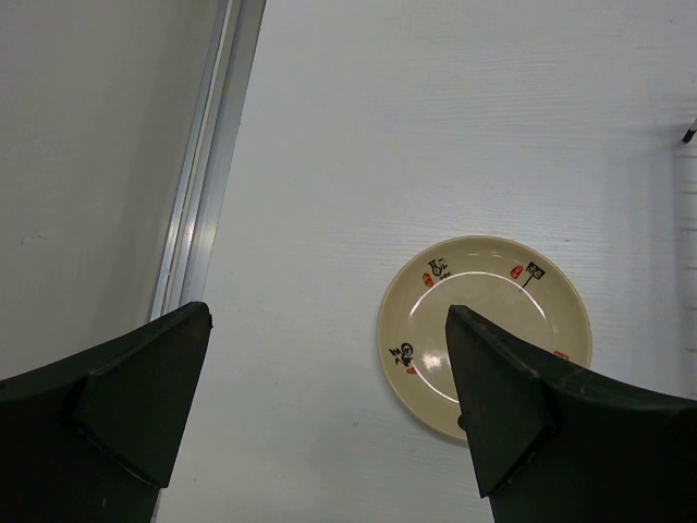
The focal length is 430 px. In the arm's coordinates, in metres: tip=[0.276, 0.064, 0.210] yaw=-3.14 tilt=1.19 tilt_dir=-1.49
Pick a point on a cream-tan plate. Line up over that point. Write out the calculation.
Cream-tan plate: pixel (497, 277)
Where the gripper would land: (380, 358)
Error right in the picture ≈ 0.091 m
Error up in the picture ≈ 0.061 m
Picture right, in the arm's axes = (cos(yaw), sin(yaw)) = (cos(-3.14), sin(-3.14)) = (-1.000, -0.002)
Picture up, in the arm's axes = (-sin(yaw), cos(yaw)) = (0.002, -1.000)
Move = error right · picture right + error up · picture up = 0.091 · (-1.000, -0.002) + 0.061 · (0.002, -1.000) = (-0.091, -0.061) m
Goal = tip + move = (0.276, 0.064) + (-0.091, -0.061) = (0.185, 0.003) m
Length of the move = √((-0.091)² + (-0.061)²) = 0.110 m
Lined up to begin with (within 0.02 m)? 0.110 ≥ 0.02, so no
